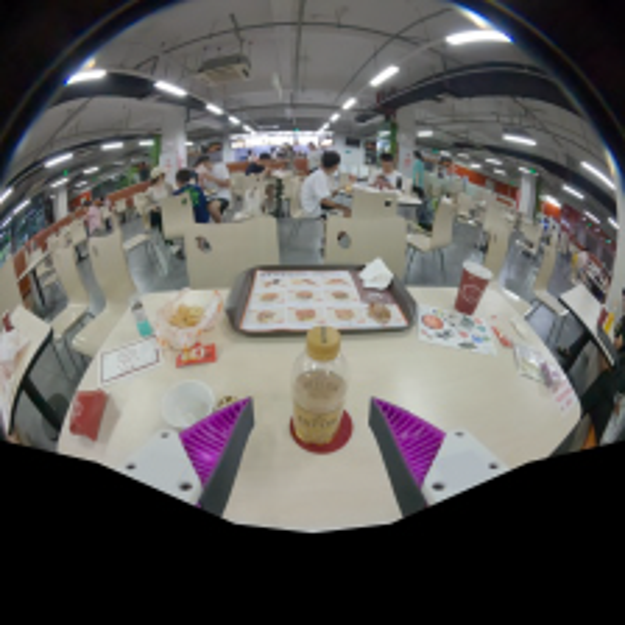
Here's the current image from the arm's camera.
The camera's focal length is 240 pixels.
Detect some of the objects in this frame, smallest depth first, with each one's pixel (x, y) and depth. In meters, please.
plastic bottle: [322, 372], 0.219 m
white bowl: [191, 403], 0.313 m
red round coaster: [344, 428], 0.320 m
white paper card: [118, 366], 0.371 m
food basket: [168, 336], 0.404 m
red ketchup packet: [199, 355], 0.413 m
plastic bottle: [140, 319], 0.432 m
red paper cup: [475, 277], 0.496 m
sticker sheet: [445, 327], 0.518 m
sticker sheet: [277, 299], 0.578 m
crumpled white napkin: [375, 274], 0.648 m
beige chair: [219, 255], 0.809 m
beige chair: [347, 241], 0.849 m
beige chair: [366, 205], 1.668 m
beige chair: [439, 238], 1.794 m

